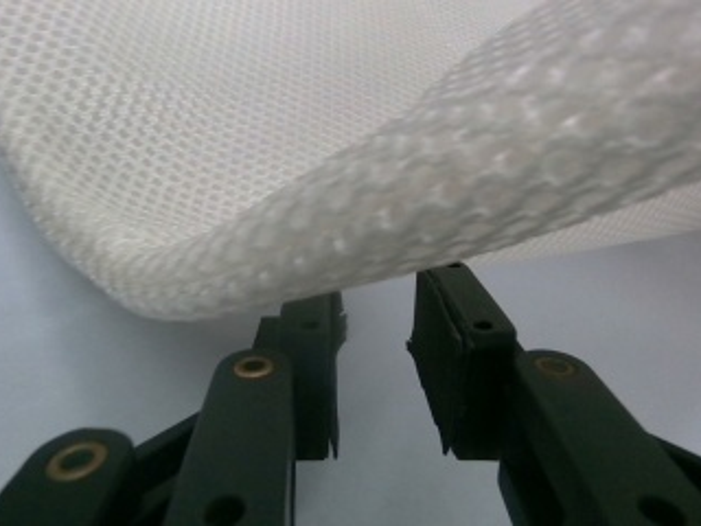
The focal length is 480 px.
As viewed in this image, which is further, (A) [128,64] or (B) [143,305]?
(A) [128,64]

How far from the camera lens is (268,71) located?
0.565ft

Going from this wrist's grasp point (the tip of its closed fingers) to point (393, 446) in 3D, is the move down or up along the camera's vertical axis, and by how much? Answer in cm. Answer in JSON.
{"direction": "down", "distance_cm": 4.5}

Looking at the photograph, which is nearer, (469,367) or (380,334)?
(469,367)

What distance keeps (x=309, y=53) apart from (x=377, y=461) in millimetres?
150

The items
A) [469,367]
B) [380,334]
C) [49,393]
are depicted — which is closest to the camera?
[469,367]

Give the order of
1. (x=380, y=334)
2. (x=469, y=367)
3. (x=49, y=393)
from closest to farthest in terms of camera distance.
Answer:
(x=469, y=367) → (x=49, y=393) → (x=380, y=334)

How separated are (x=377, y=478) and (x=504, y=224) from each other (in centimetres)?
9.9

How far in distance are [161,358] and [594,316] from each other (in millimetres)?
160

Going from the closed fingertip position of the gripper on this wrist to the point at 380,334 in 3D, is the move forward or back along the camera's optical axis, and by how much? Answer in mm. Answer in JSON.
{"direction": "forward", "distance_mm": 39}

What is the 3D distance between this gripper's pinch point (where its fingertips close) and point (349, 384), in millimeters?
41

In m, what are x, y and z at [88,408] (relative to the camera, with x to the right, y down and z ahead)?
(-0.064, 0.036, 0.113)

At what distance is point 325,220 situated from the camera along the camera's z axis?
64 mm

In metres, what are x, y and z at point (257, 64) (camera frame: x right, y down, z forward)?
(-0.034, -0.072, 0.171)

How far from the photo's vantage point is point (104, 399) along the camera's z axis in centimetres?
11.6

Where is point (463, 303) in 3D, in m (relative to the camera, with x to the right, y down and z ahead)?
(0.019, 0.007, 0.083)

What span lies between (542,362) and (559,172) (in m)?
0.03

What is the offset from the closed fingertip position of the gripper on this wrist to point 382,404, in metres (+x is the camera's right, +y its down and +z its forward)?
(0.005, 0.035, 0.028)

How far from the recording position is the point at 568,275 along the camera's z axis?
0.19 metres

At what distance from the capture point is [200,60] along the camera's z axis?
16.0 centimetres

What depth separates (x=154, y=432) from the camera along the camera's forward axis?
114 millimetres

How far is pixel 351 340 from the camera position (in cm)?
15.0

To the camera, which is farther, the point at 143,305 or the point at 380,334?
the point at 380,334

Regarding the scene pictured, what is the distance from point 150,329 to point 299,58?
12.1 centimetres

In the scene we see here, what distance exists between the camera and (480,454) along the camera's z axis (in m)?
0.08

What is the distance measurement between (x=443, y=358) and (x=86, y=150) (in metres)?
0.10

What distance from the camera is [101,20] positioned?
0.460 ft
